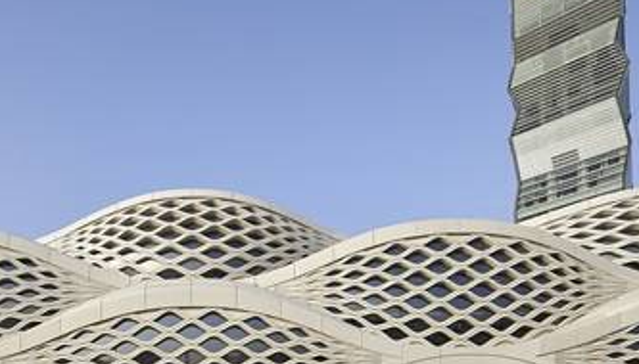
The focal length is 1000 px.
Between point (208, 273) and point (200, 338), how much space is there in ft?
73.9

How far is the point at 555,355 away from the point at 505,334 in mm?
3568

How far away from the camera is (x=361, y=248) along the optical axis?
206 feet

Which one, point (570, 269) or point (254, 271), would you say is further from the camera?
point (254, 271)

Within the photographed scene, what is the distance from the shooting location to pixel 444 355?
5616 centimetres

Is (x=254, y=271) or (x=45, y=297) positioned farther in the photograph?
(x=254, y=271)

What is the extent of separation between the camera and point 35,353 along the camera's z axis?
54.8 metres

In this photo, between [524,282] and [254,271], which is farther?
[254,271]

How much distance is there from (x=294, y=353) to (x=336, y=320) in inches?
124

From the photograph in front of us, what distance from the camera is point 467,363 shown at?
5615 centimetres

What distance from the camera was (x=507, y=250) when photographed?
6339 cm

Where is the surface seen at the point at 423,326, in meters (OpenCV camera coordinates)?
(6.12, 8.65, 60.14)

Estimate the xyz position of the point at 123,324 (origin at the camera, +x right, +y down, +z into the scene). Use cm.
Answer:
(-1103, 807, 5540)

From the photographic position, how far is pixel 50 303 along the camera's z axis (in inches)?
2352

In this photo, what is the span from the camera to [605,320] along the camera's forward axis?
192 feet

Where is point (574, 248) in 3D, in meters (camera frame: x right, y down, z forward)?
(16.09, 4.28, 65.60)

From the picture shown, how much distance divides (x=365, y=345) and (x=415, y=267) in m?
7.50

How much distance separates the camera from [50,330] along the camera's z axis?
2171 inches

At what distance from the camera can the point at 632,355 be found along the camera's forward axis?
58.0 m

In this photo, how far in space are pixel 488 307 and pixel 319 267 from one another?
10.6 m

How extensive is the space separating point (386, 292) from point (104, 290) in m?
17.7
